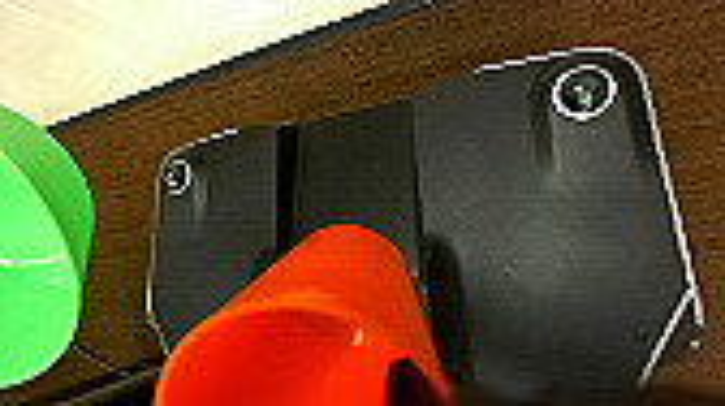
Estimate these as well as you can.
depth of pixel [455, 161]
Report lengths in millimeters. No need to be exact. Close to 426 mm.
Say whether pixel [688, 321] is located less than 600 mm from the camera that shot this. (yes/no) yes
How far does pixel [312, 213] lie from the point of view of this shot in millimeters? No need to be exact. Approximately 538 mm.
